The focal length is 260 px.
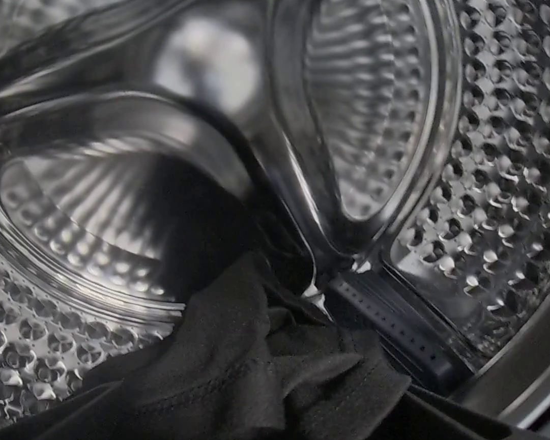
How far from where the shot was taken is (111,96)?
16.4cm

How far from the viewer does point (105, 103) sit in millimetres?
165

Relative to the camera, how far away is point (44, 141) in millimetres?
166

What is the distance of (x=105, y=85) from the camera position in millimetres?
160

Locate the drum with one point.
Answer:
[473,65]

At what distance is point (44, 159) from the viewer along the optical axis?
174 millimetres

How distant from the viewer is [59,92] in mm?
152

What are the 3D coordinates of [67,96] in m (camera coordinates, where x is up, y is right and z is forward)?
(0.099, -0.152, 0.156)

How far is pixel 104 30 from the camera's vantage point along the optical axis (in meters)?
0.138

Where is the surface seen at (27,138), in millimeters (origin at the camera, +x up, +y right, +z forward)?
(75, -200, 160)

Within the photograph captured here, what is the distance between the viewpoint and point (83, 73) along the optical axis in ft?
0.497

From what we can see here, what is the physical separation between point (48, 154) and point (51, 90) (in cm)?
5.5

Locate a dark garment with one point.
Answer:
[219, 340]
